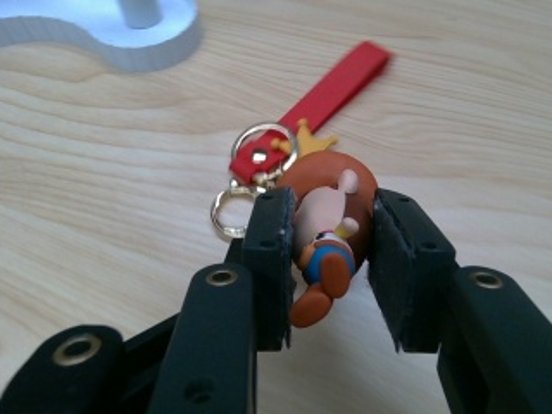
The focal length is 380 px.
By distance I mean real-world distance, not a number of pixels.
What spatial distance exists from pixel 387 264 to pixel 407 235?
0.038 feet

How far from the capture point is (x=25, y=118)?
190mm

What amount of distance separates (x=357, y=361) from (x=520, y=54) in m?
0.200

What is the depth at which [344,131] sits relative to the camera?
0.180m

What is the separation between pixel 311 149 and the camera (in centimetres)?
16.8

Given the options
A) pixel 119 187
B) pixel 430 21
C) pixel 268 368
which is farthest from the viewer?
pixel 430 21

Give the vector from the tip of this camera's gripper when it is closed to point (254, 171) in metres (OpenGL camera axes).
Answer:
(-0.026, 0.022, -0.051)

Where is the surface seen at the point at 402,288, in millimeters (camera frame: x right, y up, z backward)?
(27, -17, -77)

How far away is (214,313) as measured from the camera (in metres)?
0.063

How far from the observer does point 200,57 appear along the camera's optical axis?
0.209 metres

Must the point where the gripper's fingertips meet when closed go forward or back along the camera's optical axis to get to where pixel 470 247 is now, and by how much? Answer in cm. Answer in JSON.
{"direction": "forward", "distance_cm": 3.6}

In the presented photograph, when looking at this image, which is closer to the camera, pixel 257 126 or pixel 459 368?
pixel 459 368

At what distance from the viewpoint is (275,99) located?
0.632ft

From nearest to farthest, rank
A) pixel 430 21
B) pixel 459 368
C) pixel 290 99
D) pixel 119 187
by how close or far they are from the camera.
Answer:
pixel 459 368 < pixel 119 187 < pixel 290 99 < pixel 430 21

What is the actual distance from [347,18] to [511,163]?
0.129m

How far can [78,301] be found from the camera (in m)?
0.142

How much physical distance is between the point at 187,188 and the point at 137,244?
3.1 centimetres

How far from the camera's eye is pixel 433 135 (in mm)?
178

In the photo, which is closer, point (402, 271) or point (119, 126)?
point (402, 271)

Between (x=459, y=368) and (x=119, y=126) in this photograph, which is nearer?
(x=459, y=368)

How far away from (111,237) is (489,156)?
0.564ft

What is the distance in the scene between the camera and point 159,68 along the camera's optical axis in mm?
204

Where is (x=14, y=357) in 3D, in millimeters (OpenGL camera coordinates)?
(-88, -51, -133)

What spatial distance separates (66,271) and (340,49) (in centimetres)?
17.6

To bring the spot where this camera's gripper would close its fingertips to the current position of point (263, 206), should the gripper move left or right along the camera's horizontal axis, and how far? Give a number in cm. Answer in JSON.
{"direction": "left", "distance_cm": 2.0}

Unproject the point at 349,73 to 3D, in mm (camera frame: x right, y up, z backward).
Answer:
(38, 69, -191)

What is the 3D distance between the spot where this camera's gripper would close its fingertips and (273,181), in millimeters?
57
